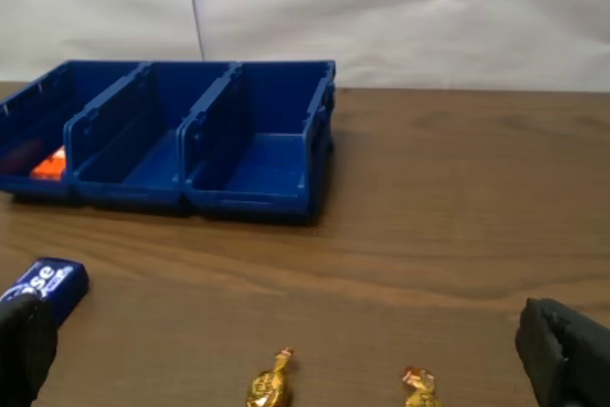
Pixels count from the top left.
distance gripper fingertips→the tray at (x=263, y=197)? Roughly is fine. Answer: 272 mm
The blue box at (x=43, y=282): still ahead of the fingertips after they advance 200 mm in the direction they face? Reply YES or NO. Answer: NO
Could you work out how far sideways the hand must move to line up with the blue box? Roughly is fine. Answer: left by 164 mm
